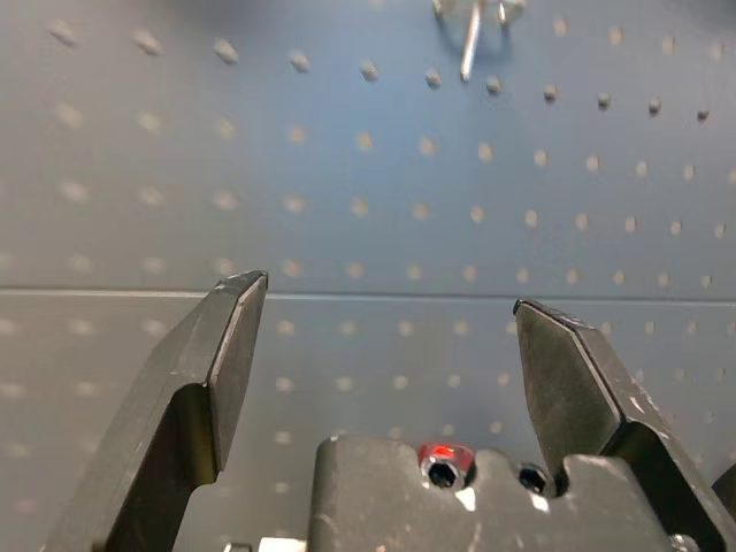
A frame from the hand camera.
Q: Could you check which is nearer to the camera, the spot at pixel [608, 413] or the spot at pixel [276, 361]?
A: The spot at pixel [608, 413].
Q: How much further from the camera does the spot at pixel [25, 530] appear to be than the spot at pixel [674, 493]?
A: About 11.2cm.
Q: Which sits in front relative to the camera, the spot at pixel [204, 519] or the spot at pixel [139, 443]?
A: The spot at pixel [139, 443].
